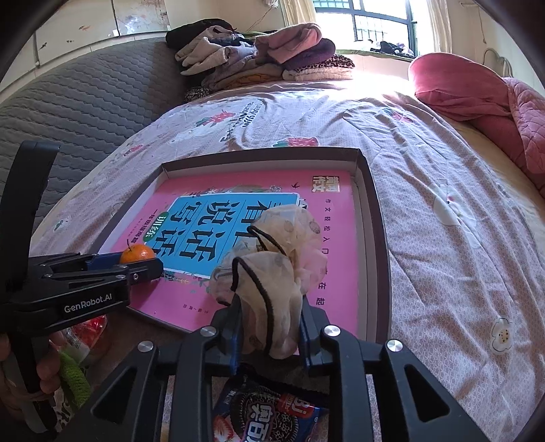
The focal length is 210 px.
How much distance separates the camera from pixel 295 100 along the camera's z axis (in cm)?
47.2

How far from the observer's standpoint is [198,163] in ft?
0.938

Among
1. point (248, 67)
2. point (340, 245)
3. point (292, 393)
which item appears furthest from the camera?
point (248, 67)

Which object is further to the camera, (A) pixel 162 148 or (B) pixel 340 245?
(A) pixel 162 148

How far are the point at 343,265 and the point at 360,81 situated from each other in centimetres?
94.6

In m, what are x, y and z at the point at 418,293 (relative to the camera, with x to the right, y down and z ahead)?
(0.114, 0.043, 0.128)

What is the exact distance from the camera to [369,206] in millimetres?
174

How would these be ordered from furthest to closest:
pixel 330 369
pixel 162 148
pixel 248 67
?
pixel 248 67 > pixel 162 148 > pixel 330 369

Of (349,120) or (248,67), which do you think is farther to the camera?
(248,67)

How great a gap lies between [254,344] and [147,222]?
0.228 m

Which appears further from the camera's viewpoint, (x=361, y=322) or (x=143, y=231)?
(x=143, y=231)

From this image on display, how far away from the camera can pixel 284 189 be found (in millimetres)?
231

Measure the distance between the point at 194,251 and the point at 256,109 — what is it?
17.03 inches

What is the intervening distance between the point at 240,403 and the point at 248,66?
4.288 feet

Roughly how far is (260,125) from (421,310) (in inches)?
16.25

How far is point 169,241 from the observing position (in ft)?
0.686

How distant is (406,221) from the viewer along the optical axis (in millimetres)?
175

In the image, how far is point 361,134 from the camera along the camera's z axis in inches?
11.97

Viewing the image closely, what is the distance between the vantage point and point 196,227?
215 millimetres

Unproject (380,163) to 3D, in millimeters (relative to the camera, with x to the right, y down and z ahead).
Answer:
(151, -101, 244)

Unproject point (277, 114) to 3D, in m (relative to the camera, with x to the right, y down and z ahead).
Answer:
(0.015, -0.280, 0.417)

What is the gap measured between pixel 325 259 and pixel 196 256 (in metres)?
0.122

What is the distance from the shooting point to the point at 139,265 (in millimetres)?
147
